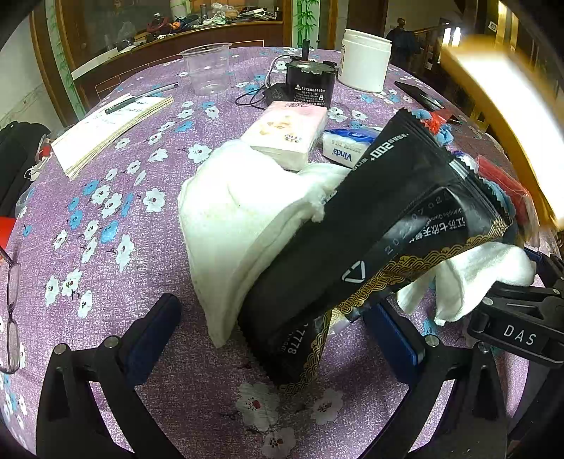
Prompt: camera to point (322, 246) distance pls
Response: Approx. 7.7 centimetres

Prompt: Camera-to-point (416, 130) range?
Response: Approx. 7.2 centimetres

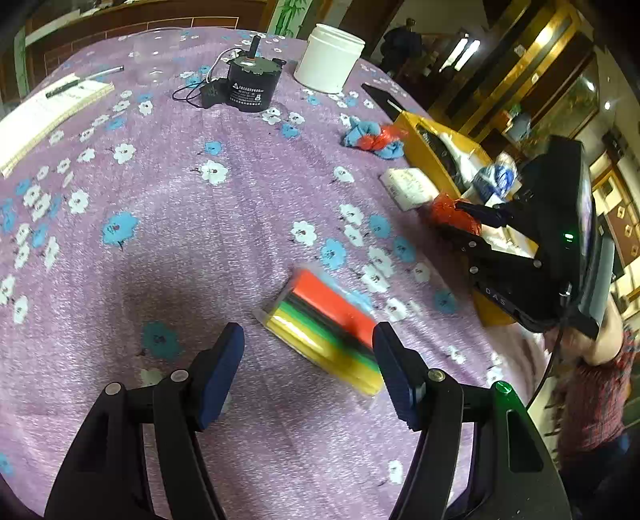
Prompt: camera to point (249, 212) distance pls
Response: Approx. 17.4 centimetres

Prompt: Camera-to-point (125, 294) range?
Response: Approx. 11.8 centimetres

